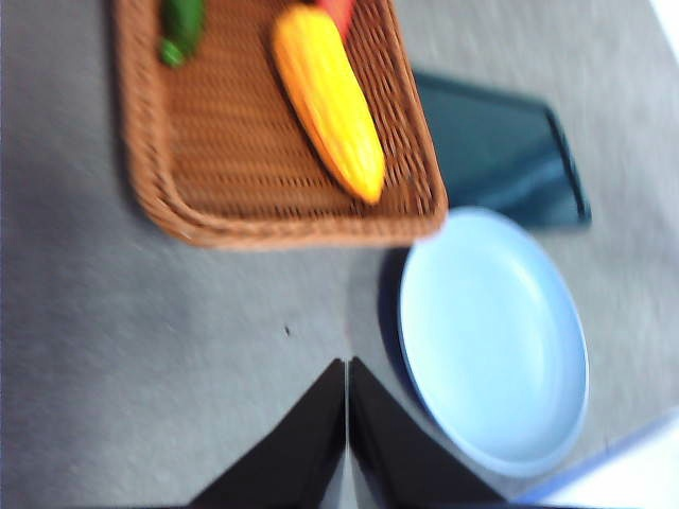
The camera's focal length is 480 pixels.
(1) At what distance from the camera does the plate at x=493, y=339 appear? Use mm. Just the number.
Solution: 399
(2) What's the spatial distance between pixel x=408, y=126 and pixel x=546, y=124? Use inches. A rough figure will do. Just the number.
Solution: 11
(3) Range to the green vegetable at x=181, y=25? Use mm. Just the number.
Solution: 289
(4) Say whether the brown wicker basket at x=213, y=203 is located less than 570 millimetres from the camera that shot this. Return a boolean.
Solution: True
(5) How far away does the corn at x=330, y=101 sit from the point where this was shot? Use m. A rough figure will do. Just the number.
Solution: 0.32
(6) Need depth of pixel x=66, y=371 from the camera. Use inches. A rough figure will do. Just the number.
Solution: 9
